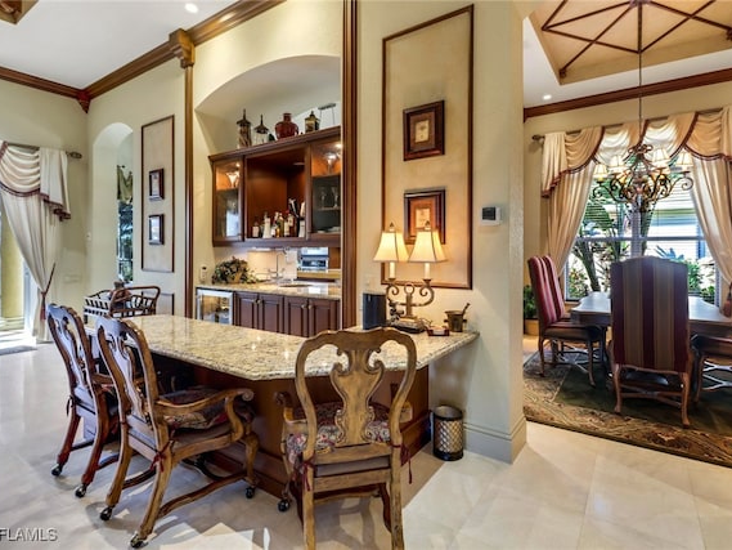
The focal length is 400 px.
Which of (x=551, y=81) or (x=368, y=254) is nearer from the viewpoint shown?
(x=368, y=254)

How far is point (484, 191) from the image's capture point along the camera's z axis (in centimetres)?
258

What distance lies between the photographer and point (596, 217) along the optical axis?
5.83 m

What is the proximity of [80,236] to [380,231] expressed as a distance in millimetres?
5513

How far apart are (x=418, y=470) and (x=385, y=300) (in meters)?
1.07

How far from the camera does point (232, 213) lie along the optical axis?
15.4 feet

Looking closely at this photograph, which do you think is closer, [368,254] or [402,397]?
[402,397]

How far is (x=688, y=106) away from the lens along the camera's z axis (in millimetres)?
4943

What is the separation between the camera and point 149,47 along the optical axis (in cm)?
482

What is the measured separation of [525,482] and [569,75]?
5083 mm

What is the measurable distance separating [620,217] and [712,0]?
9.09ft

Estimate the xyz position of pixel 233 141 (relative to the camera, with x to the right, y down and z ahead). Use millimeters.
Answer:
(-1681, -1704, 5113)

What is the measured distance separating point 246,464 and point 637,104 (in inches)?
249

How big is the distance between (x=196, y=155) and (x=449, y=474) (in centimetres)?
426

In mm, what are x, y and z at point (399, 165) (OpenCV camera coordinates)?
(250, -807, 2919)

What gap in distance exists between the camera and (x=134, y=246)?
5.45 metres

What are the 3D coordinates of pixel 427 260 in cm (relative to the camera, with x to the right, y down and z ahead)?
(41, -9, 262)

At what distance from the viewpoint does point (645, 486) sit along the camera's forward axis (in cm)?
220

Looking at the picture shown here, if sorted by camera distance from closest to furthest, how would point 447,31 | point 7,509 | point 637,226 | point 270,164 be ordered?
point 7,509, point 447,31, point 270,164, point 637,226

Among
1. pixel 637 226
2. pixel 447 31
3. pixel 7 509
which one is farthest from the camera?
pixel 637 226

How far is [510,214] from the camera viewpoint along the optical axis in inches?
97.8

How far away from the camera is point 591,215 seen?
19.3 feet
